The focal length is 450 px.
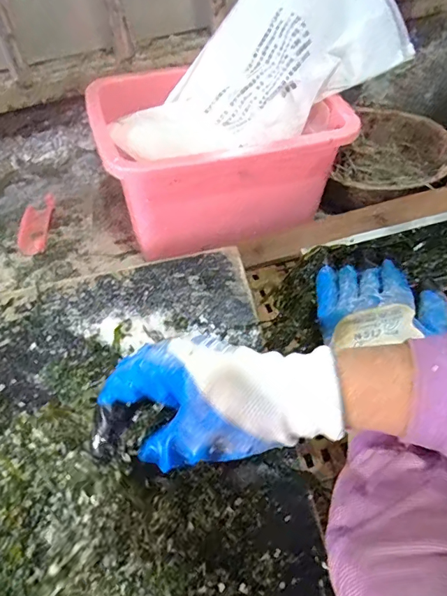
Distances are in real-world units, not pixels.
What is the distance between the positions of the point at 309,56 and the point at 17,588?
0.53 metres

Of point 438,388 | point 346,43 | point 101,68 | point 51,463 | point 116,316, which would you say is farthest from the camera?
point 101,68

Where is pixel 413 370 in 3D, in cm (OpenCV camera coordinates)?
(10.7, 4.1, 25.7)

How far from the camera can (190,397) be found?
0.27 meters

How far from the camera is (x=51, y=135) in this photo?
1.886 feet

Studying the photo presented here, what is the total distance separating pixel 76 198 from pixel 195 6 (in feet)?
0.99

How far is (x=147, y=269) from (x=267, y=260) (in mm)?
128

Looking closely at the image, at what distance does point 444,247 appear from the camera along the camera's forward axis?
0.48 m

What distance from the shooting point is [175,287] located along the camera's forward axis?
451 mm

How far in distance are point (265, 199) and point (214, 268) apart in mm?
119

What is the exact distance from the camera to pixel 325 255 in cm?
46.1

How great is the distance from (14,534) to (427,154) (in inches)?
25.84

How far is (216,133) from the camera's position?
19.19 inches

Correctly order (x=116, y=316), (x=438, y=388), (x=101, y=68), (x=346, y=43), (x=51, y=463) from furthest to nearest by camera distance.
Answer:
(x=101, y=68) > (x=346, y=43) > (x=116, y=316) > (x=51, y=463) > (x=438, y=388)

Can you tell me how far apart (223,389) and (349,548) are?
0.11 metres

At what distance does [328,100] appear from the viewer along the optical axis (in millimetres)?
516

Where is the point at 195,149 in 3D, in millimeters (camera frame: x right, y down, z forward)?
(-30, -159, 486)

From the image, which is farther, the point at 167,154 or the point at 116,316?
the point at 167,154

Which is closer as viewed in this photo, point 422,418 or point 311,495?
point 422,418

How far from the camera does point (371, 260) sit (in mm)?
457

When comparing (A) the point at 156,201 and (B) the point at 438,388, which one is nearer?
(B) the point at 438,388

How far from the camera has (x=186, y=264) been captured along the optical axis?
46.3 centimetres

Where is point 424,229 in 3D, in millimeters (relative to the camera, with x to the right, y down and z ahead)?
(214, -73, 482)
